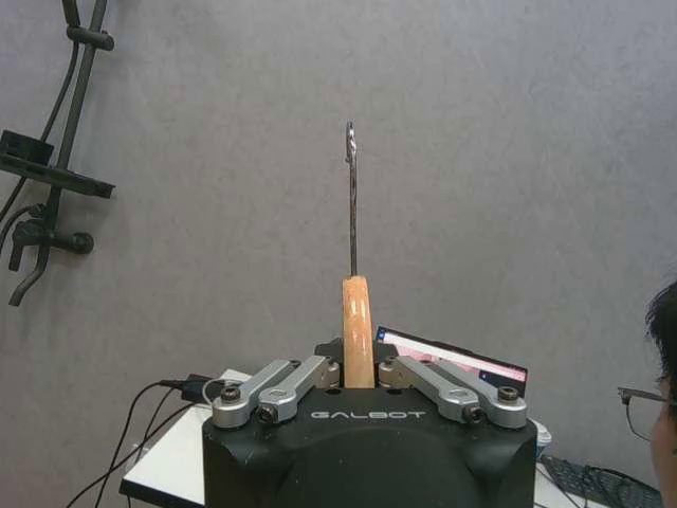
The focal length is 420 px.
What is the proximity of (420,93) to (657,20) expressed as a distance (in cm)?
57.6

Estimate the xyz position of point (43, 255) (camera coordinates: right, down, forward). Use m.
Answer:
(-0.760, -0.002, 1.073)

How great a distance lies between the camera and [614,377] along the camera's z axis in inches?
41.19

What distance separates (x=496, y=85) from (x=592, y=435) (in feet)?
3.035

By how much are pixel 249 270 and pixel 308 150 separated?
346 mm

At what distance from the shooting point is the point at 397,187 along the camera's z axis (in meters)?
1.052

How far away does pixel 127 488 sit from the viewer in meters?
0.585

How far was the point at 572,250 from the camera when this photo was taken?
1.032 meters

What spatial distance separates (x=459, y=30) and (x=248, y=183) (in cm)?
65.2

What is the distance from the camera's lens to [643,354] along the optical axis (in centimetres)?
103.8

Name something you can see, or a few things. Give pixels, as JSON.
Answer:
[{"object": "light wooden hanger", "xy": [357, 323]}]

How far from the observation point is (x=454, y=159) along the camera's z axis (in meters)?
1.038

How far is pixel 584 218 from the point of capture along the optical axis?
3.365ft

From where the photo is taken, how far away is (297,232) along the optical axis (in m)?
1.077

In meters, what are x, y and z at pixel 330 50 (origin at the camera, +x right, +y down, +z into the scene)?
(-0.010, -0.521, 1.042)

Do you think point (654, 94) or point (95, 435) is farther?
point (95, 435)
